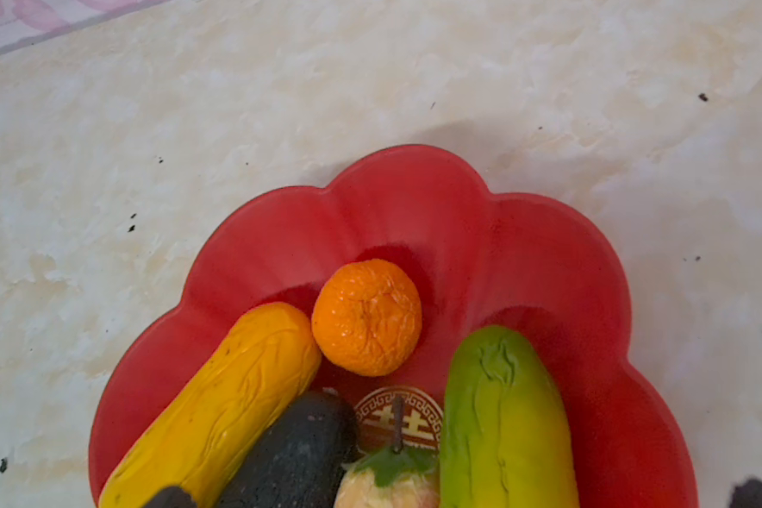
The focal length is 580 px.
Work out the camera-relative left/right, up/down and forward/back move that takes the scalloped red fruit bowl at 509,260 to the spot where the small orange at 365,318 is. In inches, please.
2.5 inches left, 0.9 inches down, 0.2 inches back

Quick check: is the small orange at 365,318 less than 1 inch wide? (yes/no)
no

